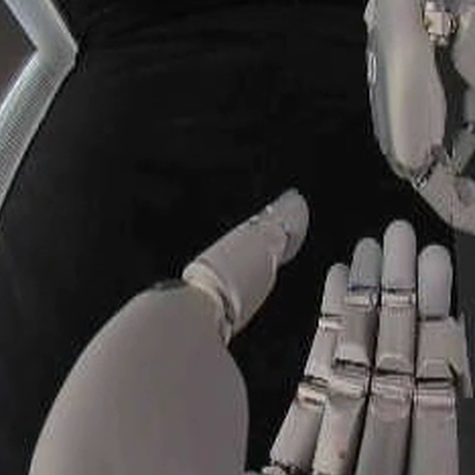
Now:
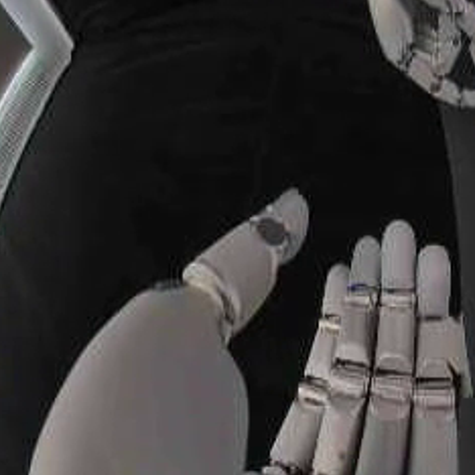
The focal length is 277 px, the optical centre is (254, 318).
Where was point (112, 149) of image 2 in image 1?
[114, 156]
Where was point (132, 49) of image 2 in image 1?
[136, 56]
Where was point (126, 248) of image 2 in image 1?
[126, 257]
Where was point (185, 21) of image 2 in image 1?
[189, 30]
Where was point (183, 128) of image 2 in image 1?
[185, 139]
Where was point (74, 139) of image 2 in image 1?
[75, 143]
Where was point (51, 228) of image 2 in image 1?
[51, 233]
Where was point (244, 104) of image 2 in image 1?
[246, 117]
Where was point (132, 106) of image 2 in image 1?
[135, 114]
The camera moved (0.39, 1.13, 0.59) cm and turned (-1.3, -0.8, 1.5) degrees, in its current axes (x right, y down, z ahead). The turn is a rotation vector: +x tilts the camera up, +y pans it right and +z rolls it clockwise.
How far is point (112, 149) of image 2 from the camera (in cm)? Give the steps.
Match in image 1: (114, 156)
Lens distortion: too large to triangulate
Estimated depth ~ 76.2 cm
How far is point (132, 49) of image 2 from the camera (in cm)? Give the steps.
Match in image 1: (136, 56)
Lens distortion: too large to triangulate
Estimated depth ~ 93.2 cm
